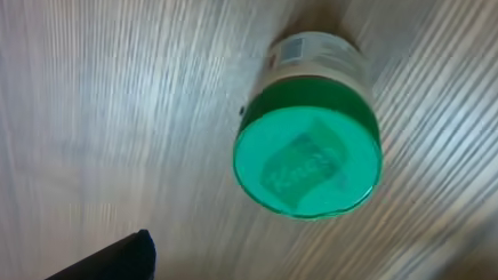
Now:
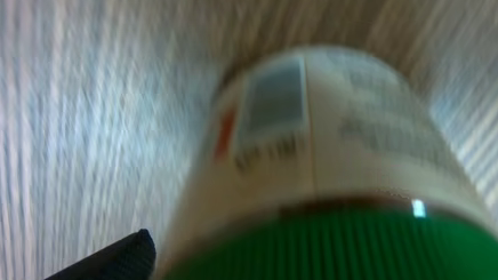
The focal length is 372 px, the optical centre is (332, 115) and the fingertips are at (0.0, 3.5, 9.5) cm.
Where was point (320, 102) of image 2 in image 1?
[307, 52]
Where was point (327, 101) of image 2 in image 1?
[310, 51]
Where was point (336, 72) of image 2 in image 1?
[320, 43]
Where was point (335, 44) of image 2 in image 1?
[323, 31]
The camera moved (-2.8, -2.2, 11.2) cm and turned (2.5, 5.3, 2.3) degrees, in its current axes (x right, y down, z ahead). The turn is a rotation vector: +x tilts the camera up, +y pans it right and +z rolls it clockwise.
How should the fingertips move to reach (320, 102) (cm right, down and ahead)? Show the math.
In image 1: (307, 52)
Lens distortion: small
Without the rotation = (307, 52) rotated by (-2.5, -5.3, -2.3) degrees = (270, 70)
Disparity in x = 270 - 320 = -50 px
Pixels from centre = 270 - 332 = -62 px
Depth = (focal length * move right - pixels from centre * move ahead) / disparity = (372 * (-2.8) - (-62) * 11.2) / (-50) = (-1041.6 - (-694.4)) / (-50) = -347.2 / (-50) = 6.9 cm
Right of the camera = (x - centre x) * depth / focal length = (320 - 332) * 6.9 / 372 = -0.2 cm
Down from the camera = (y - centre y) * depth / focal length = (102 - 115) * 6.9 / 372 = -0.2 cm
Offset = (right, down, depth) - fingertips = (-0.2, -0.2, 6.9) - (0.0, 3.5, 9.5) = (-0.2, -3.7, -2.6) cm
Would the fingertips close on that exact spot? no
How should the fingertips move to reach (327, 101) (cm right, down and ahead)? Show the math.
In image 1: (310, 51)
Lens distortion: small
Without the rotation = (310, 51) rotated by (-2.5, -5.3, -2.3) degrees = (273, 69)
Disparity in x = 273 - 327 = -54 px
Pixels from centre = 273 - 332 = -59 px
Depth = (focal length * move right - pixels from centre * move ahead) / disparity = (372 * (-2.8) - (-59) * 11.2) / (-54) = (-1041.6 - (-660.8)) / (-54) = -380.8 / (-54) = 7.1 cm
Right of the camera = (x - centre x) * depth / focal length = (327 - 332) * 7.1 / 372 = -0.1 cm
Down from the camera = (y - centre y) * depth / focal length = (101 - 115) * 7.1 / 372 = -0.3 cm
Offset = (right, down, depth) - fingertips = (-0.1, -0.3, 7.1) - (0.0, 3.5, 9.5) = (-0.1, -3.8, -2.4) cm
Would the fingertips close on that exact spot? no
